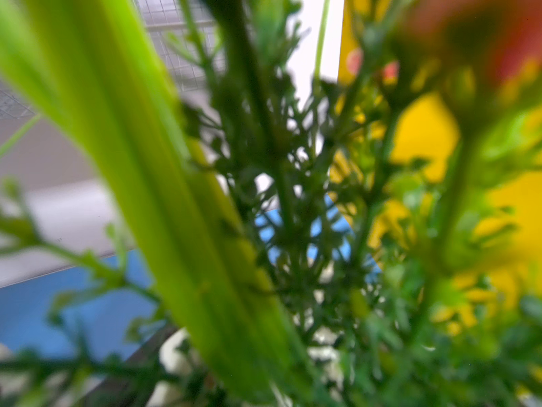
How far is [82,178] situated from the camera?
365 millimetres

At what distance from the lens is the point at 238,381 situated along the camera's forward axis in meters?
0.069

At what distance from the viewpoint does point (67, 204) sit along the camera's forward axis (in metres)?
0.380

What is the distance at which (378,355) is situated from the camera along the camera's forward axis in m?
0.070

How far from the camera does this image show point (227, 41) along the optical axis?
0.132ft

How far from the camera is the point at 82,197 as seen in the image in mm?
381

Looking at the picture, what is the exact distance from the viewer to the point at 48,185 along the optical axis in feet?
1.171

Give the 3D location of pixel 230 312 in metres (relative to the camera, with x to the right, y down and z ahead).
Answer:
(-0.009, 0.024, 0.055)

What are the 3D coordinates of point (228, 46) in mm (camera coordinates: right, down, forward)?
(-7, -26, 41)

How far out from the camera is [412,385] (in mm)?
66

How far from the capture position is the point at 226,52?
1.65 inches
